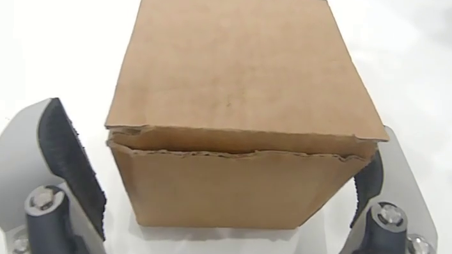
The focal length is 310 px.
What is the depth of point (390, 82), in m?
0.230
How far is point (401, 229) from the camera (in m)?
0.077
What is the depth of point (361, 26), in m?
0.267
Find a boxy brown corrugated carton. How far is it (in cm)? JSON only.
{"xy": [243, 113], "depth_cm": 9.1}
